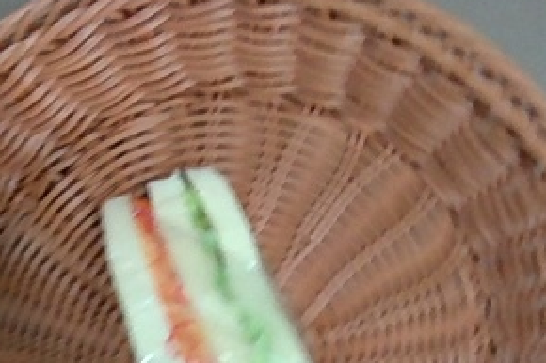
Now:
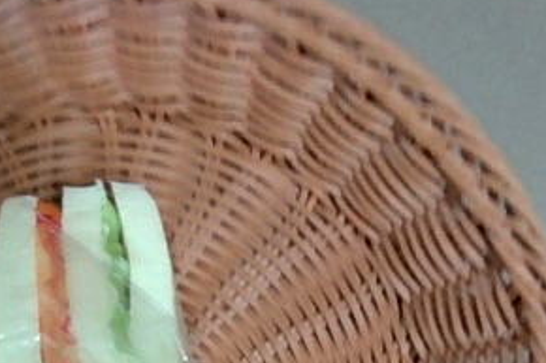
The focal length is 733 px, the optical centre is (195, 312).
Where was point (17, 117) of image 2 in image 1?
[104, 120]
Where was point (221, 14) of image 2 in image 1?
[261, 0]
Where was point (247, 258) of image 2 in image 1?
[316, 198]
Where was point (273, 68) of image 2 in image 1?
[311, 35]
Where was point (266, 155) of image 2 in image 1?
[315, 108]
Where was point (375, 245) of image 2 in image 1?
[423, 166]
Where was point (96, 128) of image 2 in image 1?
[171, 115]
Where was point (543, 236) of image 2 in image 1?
out of view
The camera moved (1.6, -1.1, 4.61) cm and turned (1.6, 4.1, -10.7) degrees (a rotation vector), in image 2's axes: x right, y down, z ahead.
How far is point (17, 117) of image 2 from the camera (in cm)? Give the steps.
Same point in image 1: (104, 120)
Lens distortion: small
With the camera's turn undone = (104, 120) rotated by (-1.6, -4.1, 10.7) degrees = (87, 121)
Shift in x = 87 - 17 = 70 px
Pixels from centre = 87 - 195 = -108 px
Depth = (focal length * move right - pixels from centre * move ahead) / shift = (733 * 1.6 - (-108) * 4.61) / 70 = (1172.8 - (-497.88)) / 70 = 1670.68 / 70 = 23.9 cm
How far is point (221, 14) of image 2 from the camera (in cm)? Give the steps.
Same point in image 1: (261, 0)
Lens distortion: small
With the camera's turn undone = (261, 0) rotated by (-1.6, -4.1, 10.7) degrees = (262, 38)
Shift in x = 262 - 221 = 41 px
Pixels from centre = 262 - 195 = 67 px
Depth = (focal length * move right - pixels from centre * move ahead) / shift = (733 * 1.6 - 67 * 4.61) / 41 = (1172.8 - 308.87) / 41 = 863.93 / 41 = 21.1 cm
